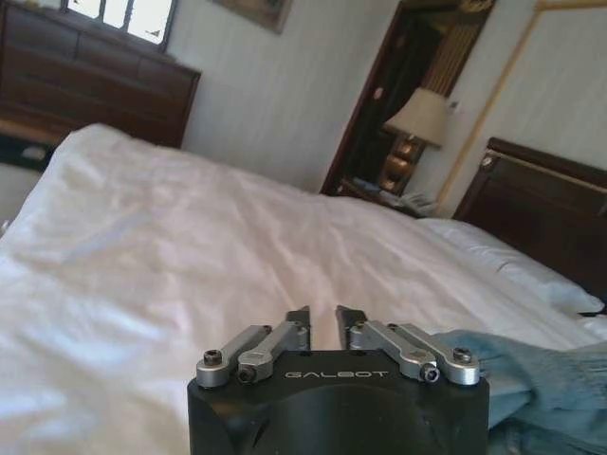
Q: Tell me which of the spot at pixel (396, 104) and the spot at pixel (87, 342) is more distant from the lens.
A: The spot at pixel (396, 104)
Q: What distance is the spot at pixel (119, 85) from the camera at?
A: About 8.3 feet
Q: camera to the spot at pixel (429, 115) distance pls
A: About 8.1 feet
